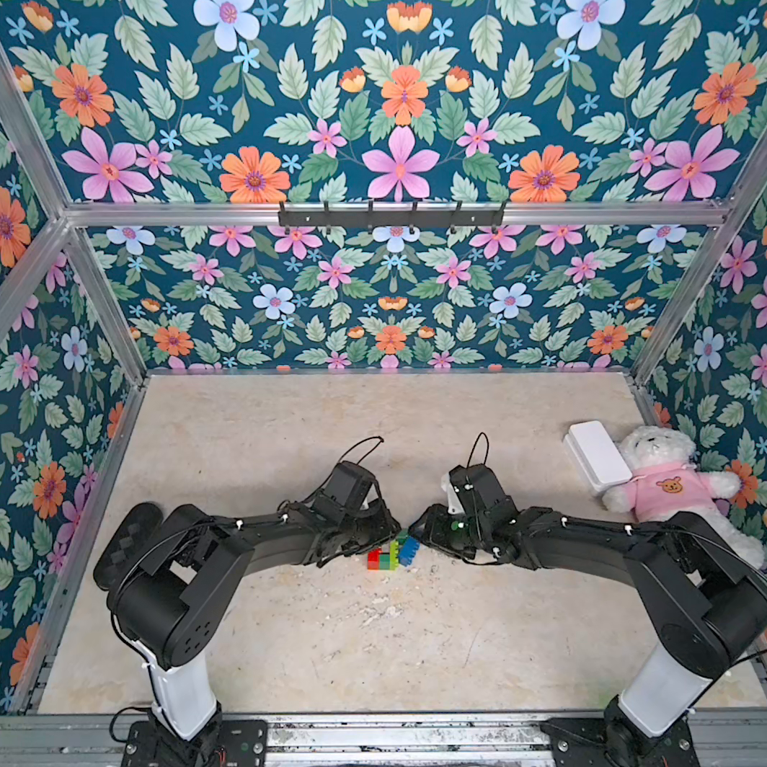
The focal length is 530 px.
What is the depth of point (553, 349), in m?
1.223
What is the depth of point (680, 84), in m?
0.800
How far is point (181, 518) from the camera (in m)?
0.524
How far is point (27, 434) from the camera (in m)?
0.891
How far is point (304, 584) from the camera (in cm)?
90.8
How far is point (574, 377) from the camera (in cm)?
122.3
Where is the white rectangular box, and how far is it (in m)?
(596, 456), 1.025 m
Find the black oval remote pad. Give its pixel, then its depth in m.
(144, 522), 0.958 m
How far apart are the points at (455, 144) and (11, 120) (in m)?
0.696
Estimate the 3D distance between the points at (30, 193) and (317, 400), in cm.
63.8
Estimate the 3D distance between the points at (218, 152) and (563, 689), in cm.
101.7
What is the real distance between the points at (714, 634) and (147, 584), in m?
0.518
